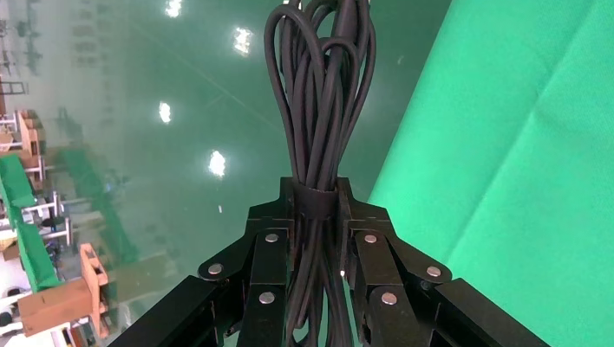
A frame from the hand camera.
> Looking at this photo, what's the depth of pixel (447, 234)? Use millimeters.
420 mm
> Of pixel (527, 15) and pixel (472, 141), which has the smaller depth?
pixel (527, 15)
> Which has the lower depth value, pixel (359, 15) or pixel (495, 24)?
pixel (359, 15)
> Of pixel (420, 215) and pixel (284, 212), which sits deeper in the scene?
pixel (420, 215)
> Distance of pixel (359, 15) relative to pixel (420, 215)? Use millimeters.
336 mm
